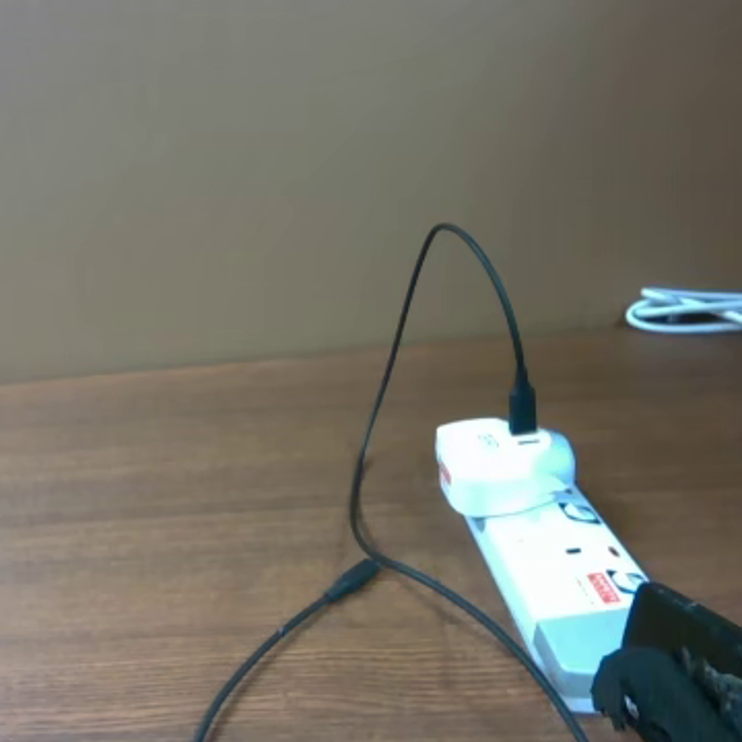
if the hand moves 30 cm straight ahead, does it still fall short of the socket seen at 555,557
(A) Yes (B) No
B
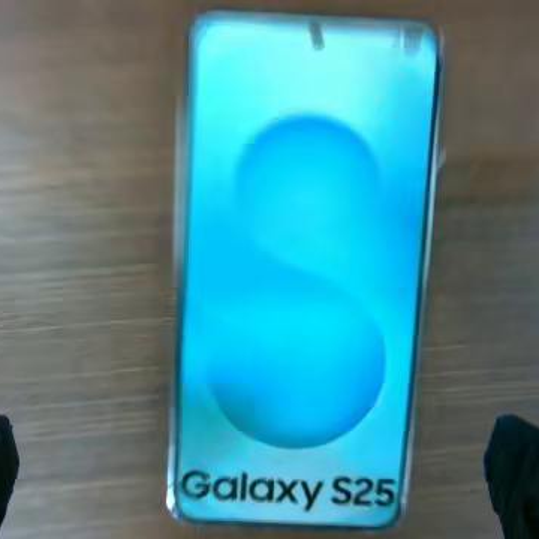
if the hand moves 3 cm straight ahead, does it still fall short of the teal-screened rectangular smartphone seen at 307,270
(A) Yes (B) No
A
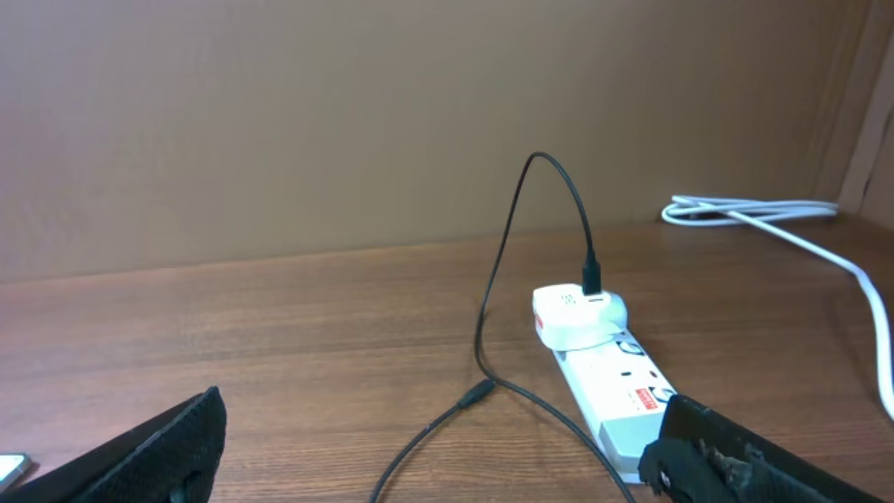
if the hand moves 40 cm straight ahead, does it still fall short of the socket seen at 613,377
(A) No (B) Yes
A
